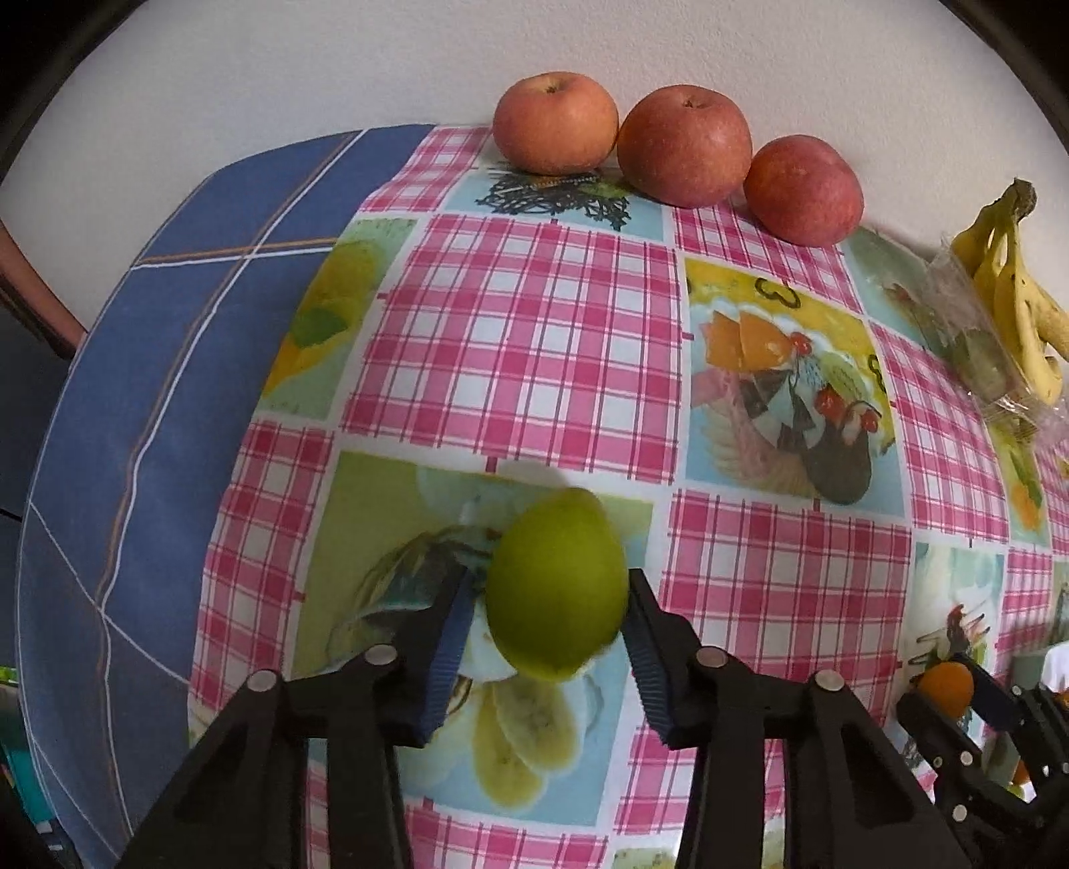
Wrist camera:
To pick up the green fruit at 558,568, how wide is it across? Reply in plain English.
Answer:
The true width of the green fruit at 558,568 is 4.1 cm.
